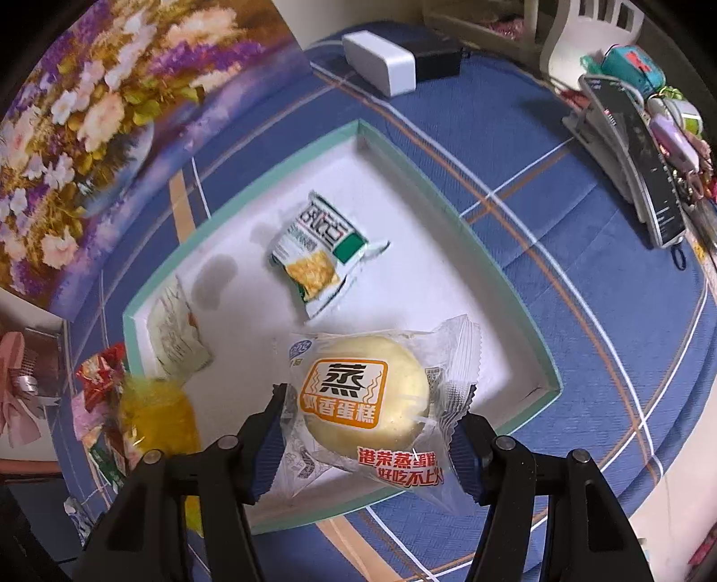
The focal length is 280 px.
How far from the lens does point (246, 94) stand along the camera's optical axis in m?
0.230

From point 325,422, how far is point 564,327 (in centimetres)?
15.6

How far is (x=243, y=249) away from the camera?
0.677 feet

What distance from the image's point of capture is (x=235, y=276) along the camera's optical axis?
0.669ft

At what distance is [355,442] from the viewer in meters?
0.092

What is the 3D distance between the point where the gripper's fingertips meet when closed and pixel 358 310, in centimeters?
6.1

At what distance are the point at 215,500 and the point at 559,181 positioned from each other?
10.54 inches

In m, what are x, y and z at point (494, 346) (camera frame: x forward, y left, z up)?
(0.152, -0.079, -0.019)

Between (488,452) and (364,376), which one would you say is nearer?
(488,452)

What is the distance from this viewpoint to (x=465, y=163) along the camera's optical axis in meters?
0.178

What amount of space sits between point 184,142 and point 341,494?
0.401 meters

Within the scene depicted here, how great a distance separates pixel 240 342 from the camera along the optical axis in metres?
0.193

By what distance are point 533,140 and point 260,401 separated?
0.308m

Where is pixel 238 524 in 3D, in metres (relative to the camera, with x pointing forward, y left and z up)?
(0.044, 0.028, -0.047)

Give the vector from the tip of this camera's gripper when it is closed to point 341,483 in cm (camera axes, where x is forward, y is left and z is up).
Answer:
(3.0, 1.5, -7.6)

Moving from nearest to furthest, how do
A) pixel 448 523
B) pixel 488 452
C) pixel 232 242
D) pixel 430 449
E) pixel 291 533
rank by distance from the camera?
pixel 488 452 < pixel 430 449 < pixel 448 523 < pixel 291 533 < pixel 232 242

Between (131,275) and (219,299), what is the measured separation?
18.2cm

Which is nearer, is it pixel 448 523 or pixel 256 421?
pixel 256 421

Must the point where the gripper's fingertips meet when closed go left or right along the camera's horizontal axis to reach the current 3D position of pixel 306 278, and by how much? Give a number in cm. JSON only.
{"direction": "left", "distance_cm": 3.5}

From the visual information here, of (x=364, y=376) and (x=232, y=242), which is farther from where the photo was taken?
(x=232, y=242)

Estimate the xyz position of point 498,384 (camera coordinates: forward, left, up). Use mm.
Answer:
(148, -82, -42)

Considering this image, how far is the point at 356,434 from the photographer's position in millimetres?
92

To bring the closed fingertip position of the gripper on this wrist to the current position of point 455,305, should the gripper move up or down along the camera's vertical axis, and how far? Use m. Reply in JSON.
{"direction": "up", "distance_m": 0.042}

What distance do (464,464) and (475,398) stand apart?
8.2 centimetres

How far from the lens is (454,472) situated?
0.084 metres

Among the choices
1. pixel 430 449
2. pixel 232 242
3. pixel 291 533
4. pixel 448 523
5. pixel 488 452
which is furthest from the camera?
pixel 232 242

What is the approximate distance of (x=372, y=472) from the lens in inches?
3.49
